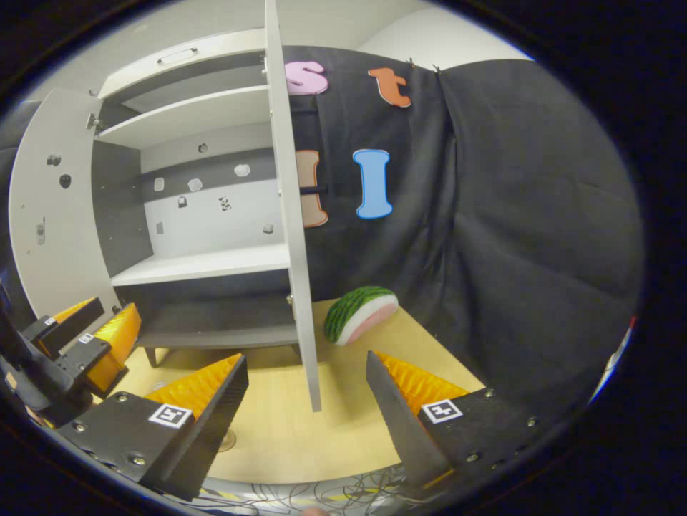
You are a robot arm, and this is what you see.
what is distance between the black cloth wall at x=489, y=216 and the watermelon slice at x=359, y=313 656 millimeters
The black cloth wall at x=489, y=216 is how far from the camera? 746 millimeters
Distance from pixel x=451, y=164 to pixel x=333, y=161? 493 millimeters
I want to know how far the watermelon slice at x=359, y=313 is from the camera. 602 millimeters
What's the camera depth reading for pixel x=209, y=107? 374 millimeters
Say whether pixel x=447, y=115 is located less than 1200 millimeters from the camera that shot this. yep
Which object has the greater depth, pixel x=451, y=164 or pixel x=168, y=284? pixel x=451, y=164
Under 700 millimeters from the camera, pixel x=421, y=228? nope
